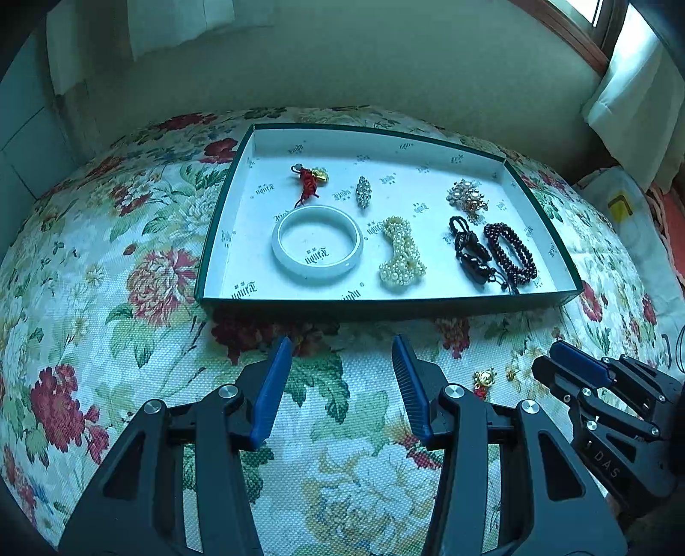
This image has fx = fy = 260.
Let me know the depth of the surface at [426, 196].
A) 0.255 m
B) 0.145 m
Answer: A) 0.255 m
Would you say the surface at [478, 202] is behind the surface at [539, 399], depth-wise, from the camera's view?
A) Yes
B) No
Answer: A) Yes
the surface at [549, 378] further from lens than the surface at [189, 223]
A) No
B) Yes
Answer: A) No
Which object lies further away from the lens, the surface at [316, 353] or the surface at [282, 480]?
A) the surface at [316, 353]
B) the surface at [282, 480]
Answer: A) the surface at [316, 353]
